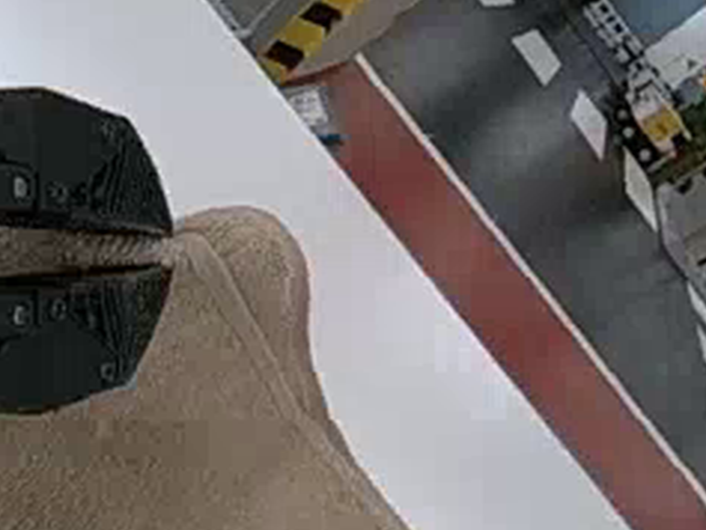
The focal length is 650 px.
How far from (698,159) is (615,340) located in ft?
17.464

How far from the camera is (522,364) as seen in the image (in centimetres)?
247.7

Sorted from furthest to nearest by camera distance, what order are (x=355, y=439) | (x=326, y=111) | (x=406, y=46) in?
(x=406, y=46) > (x=326, y=111) > (x=355, y=439)

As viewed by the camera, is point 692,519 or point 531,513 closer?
point 531,513

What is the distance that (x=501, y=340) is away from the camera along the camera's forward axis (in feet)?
8.087

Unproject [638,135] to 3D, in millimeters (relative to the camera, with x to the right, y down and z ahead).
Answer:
(3703, -1677, 8098)

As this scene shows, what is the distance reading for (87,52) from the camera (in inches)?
15.12

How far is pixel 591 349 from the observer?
123.55 inches

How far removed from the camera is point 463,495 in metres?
0.408

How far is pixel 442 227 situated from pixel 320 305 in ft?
7.408

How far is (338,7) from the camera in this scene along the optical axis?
201.8cm

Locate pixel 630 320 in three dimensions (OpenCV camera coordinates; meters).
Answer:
(1.730, 0.344, 3.936)

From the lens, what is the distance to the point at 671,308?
498.0 cm

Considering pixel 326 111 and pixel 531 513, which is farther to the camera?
pixel 326 111

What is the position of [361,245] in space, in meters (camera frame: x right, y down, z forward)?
(0.007, -0.015, 0.480)

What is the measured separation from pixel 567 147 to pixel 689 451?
287.8 cm

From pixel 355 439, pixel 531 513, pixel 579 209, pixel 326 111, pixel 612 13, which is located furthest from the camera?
pixel 612 13

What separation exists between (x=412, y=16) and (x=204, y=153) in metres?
3.962

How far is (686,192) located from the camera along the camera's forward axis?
8000mm

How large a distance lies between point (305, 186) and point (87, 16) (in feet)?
0.571

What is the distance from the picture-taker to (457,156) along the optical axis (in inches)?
127.12

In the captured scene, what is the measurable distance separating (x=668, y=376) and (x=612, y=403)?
120.5cm

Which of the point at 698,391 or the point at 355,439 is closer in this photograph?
the point at 355,439
